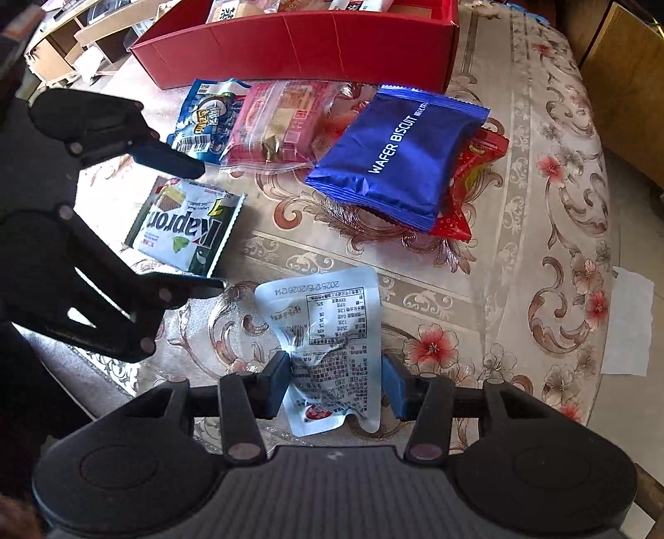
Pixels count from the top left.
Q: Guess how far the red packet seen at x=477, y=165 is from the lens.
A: It's 6.1 inches away.
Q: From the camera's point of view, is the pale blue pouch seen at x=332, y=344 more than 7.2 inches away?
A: no
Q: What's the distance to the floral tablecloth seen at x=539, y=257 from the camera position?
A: 6.3 inches or so.
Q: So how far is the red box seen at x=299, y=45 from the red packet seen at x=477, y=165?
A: 6.0 inches
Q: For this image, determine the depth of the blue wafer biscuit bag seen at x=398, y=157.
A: The camera is 5.7 inches from the blue wafer biscuit bag seen at x=398, y=157.
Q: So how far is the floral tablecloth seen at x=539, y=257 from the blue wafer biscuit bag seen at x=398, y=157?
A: About 4.2 inches, straight-line.
